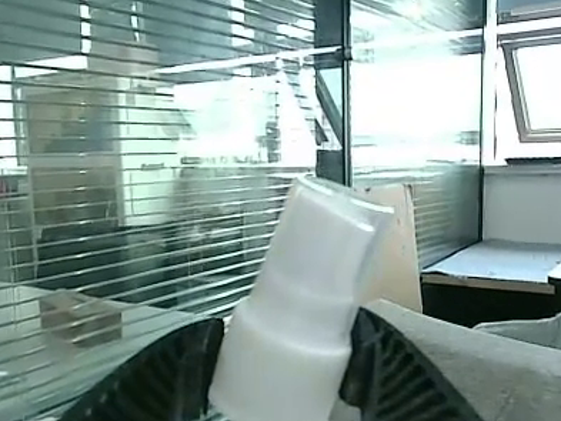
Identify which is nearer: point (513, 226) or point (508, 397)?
point (508, 397)

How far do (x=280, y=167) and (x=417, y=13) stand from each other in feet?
2.335

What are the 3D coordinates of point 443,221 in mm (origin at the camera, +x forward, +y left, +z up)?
(1884, -480, -34)

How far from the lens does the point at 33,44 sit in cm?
85.7

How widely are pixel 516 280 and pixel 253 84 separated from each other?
83.4 cm

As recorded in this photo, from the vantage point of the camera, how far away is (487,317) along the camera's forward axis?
1649 millimetres

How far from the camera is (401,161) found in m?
1.674

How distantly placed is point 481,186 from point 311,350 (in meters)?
2.134

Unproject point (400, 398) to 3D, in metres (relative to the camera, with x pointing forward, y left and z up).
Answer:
(0.101, -0.019, -0.030)

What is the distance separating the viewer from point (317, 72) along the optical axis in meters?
1.350

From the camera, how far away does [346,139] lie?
1.452 metres

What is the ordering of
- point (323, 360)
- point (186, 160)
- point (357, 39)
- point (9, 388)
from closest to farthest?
point (323, 360) < point (9, 388) < point (186, 160) < point (357, 39)

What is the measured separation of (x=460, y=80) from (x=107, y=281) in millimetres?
1368

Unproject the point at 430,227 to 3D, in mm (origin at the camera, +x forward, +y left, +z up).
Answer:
(1810, -425, -49)

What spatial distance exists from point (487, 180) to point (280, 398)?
2.206 meters

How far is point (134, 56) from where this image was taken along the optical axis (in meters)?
0.986

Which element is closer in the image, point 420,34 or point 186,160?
point 186,160

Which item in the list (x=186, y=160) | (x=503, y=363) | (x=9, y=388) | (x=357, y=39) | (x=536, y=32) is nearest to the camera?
(x=503, y=363)

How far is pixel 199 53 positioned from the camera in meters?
1.089

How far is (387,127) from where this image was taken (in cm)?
160.4

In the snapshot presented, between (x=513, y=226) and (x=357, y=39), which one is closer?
(x=357, y=39)

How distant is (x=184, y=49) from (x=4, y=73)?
1.040ft

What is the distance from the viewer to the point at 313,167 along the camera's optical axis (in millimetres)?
1352
